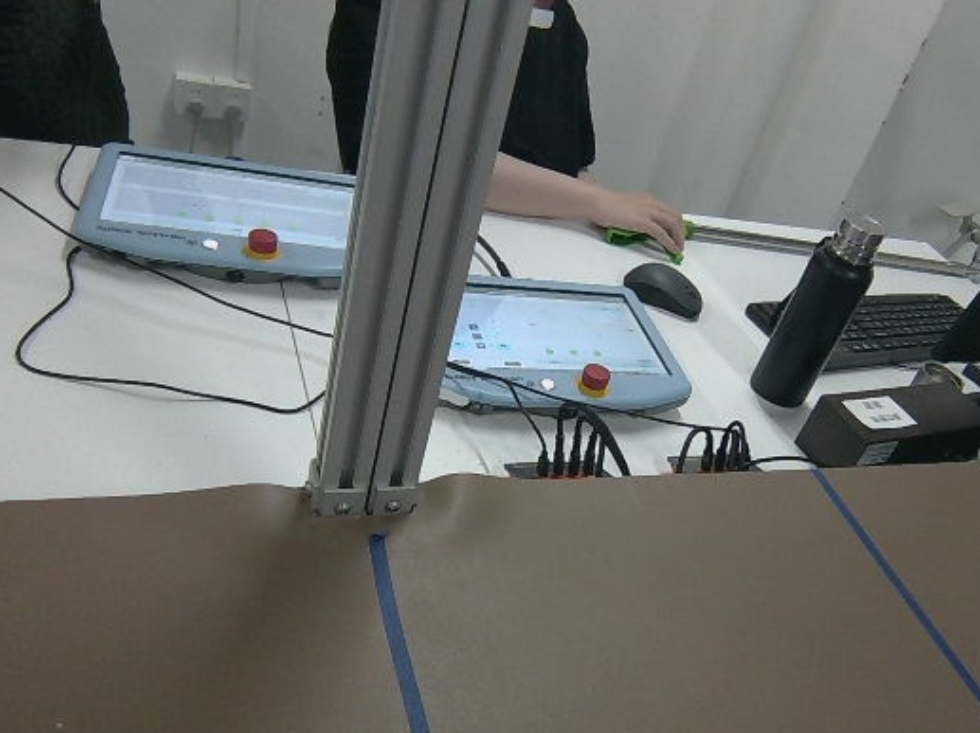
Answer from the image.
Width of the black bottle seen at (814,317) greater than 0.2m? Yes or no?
No.
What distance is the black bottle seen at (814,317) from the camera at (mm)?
977mm.
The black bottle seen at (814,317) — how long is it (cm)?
23.1cm.
